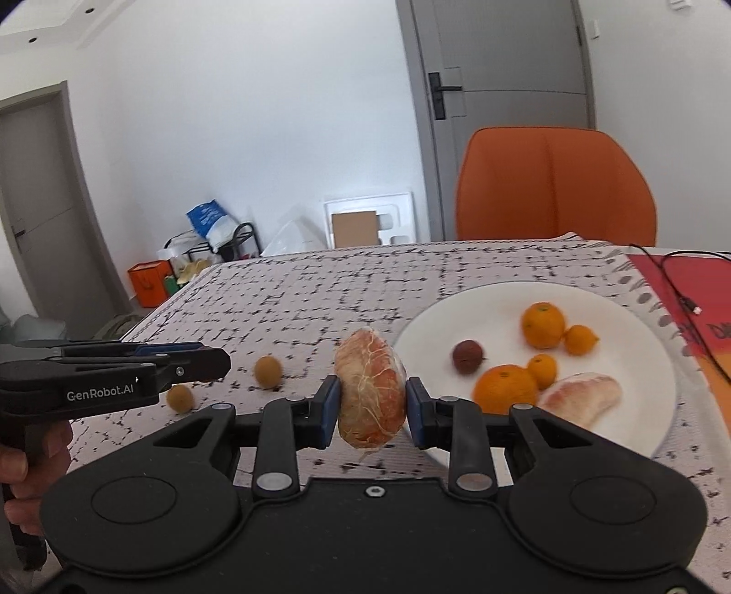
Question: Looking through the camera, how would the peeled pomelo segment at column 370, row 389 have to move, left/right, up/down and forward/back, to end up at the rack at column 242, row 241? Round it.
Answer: Left: 0.75 m, up: 0.37 m, forward: 1.68 m.

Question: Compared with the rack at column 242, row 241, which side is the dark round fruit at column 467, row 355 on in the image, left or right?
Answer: Right.

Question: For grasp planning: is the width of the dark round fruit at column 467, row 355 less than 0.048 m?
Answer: Yes.

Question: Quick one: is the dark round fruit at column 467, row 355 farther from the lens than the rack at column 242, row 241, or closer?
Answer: Closer.

